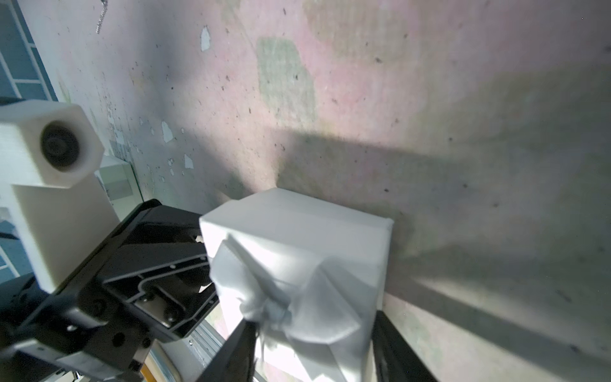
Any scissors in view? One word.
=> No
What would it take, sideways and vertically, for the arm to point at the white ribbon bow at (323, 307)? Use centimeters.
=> right 0.4 centimeters / up 2.5 centimeters
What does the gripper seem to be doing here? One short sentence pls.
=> It seems to be grasping a white box.
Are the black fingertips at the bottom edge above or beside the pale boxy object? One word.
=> Beside
